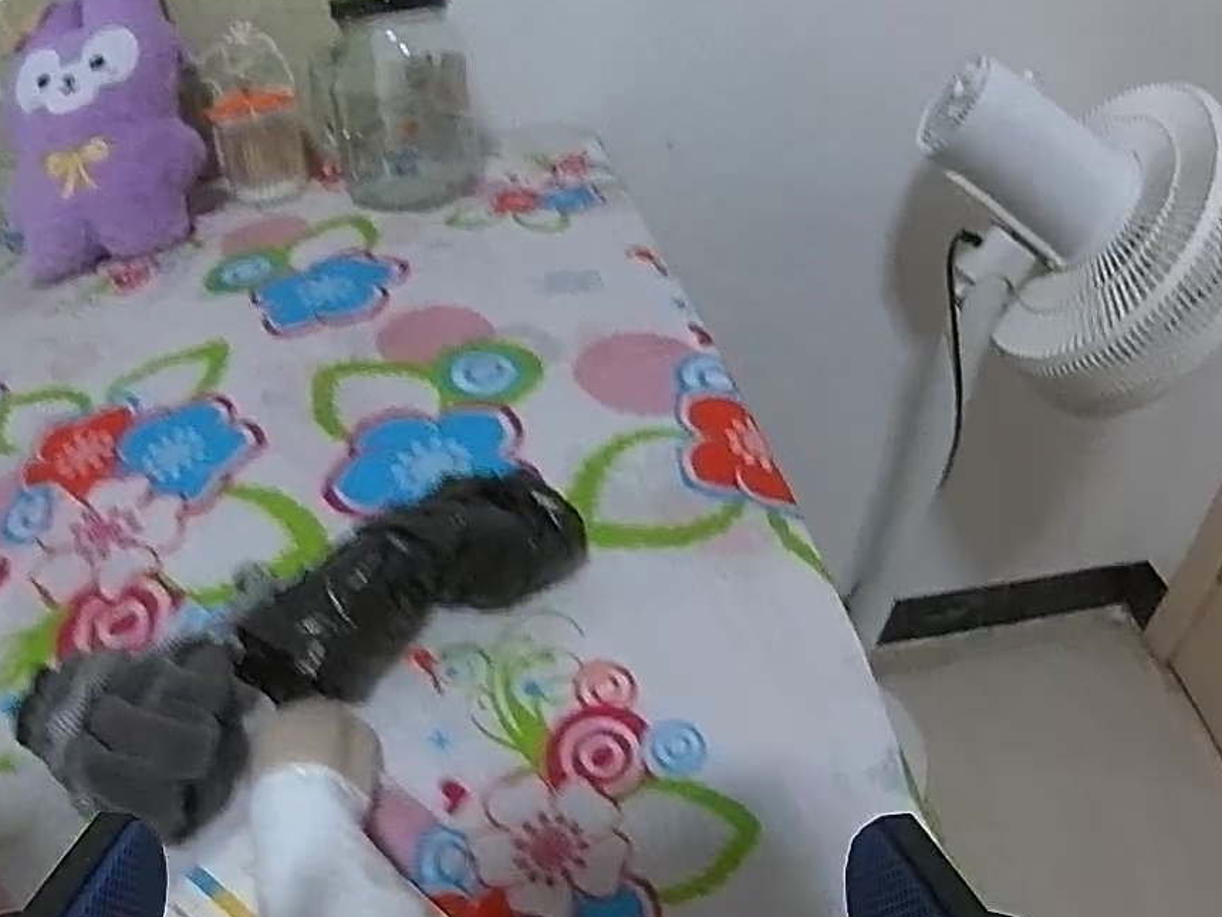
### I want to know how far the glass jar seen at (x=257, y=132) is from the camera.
approx. 51.3 cm

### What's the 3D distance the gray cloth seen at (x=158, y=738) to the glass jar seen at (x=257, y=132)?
approx. 45.9 cm

